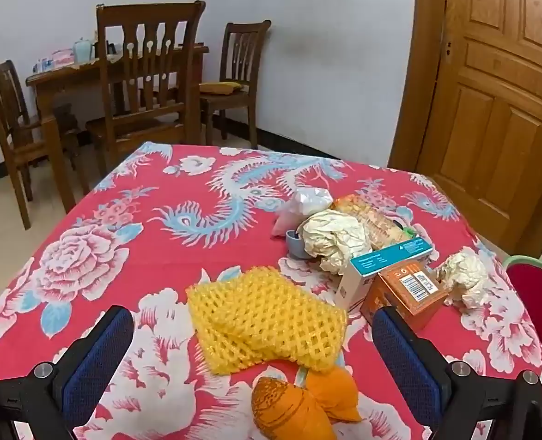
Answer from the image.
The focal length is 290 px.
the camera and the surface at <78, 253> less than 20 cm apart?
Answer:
No.
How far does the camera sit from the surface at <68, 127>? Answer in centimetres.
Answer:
110.4 cm.
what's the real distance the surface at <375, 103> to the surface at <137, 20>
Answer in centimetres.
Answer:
117.9 cm.
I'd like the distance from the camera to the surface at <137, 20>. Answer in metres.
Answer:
0.706 m.
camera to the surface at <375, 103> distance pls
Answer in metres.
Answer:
1.344 m.
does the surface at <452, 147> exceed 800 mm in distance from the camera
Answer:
Yes.
